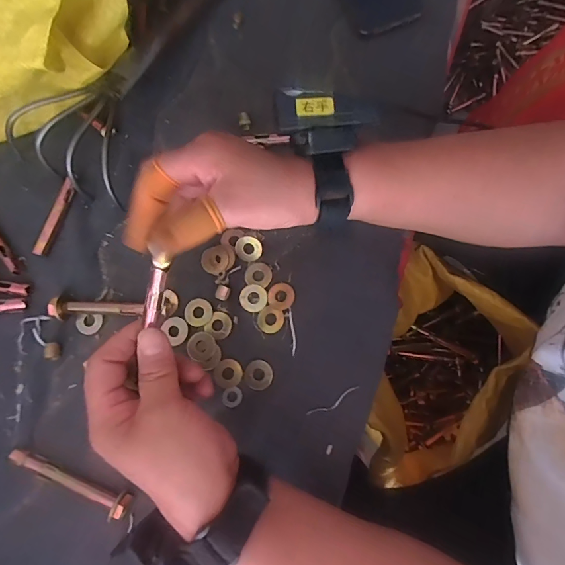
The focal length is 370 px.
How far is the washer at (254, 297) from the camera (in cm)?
33.3
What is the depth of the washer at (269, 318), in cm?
32.7
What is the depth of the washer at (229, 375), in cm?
32.1
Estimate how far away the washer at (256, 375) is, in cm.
31.8
